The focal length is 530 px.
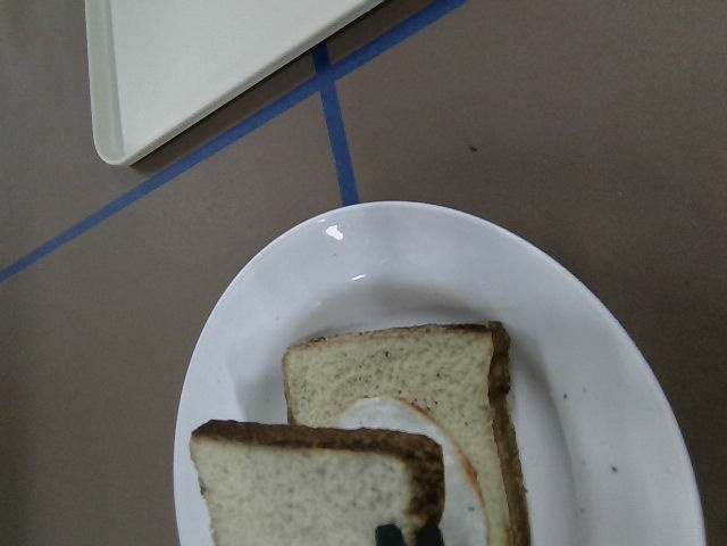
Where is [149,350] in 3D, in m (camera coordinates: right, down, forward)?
(-0.140, 0.051, 0.340)

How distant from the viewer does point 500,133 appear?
0.227 m

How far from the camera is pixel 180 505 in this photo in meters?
0.263

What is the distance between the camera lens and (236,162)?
316 millimetres

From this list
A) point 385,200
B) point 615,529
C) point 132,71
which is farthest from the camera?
point 132,71

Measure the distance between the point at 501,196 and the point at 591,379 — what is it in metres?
0.087

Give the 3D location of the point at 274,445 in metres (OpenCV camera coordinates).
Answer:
(-0.025, 0.048, 0.145)

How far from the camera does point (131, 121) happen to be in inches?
14.98

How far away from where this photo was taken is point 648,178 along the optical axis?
19.4 centimetres

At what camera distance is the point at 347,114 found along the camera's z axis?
27.4 centimetres

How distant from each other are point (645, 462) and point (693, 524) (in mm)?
19

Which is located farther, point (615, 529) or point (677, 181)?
point (677, 181)

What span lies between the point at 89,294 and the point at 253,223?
0.168 metres

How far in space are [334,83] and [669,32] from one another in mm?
156

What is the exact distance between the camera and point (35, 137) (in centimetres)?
46.1

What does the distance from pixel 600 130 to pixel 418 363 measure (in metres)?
0.115

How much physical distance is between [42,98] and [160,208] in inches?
8.54

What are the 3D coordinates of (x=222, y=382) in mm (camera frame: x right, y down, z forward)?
(-72, 56, 265)

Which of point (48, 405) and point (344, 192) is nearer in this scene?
point (344, 192)

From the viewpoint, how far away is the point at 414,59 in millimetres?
256

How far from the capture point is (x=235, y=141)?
1.044 feet

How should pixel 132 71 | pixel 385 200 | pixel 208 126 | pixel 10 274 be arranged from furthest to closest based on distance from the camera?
1. pixel 10 274
2. pixel 132 71
3. pixel 208 126
4. pixel 385 200

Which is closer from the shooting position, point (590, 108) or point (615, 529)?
point (615, 529)
